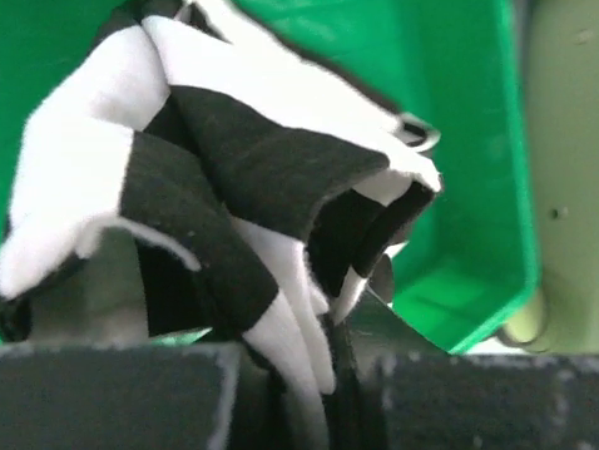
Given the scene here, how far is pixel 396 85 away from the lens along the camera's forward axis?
0.297 m

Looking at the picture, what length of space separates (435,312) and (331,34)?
17.6 centimetres

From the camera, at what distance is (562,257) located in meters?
0.328

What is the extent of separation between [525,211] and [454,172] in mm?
51

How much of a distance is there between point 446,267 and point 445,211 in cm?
4.0

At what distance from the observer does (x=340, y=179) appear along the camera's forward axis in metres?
0.079

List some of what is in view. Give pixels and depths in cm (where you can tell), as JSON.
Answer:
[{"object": "black-and-white striped cloth", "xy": [234, 147]}, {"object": "green tray", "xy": [447, 47], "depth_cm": 28.0}]

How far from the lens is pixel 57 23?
7.60 inches

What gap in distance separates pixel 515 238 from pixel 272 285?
0.867 feet

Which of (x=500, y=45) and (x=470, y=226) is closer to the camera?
(x=500, y=45)

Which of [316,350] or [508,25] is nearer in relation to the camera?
[316,350]

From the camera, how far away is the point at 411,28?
0.954ft

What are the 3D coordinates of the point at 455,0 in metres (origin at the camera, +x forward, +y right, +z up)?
(0.266, 0.088, 0.127)

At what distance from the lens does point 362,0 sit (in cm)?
27.4

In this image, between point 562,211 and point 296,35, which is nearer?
point 296,35

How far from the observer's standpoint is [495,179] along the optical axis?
293 mm

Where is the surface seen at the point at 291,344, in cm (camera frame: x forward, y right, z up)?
(7.2, -0.1, -1.7)

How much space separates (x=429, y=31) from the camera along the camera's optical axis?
28.6cm
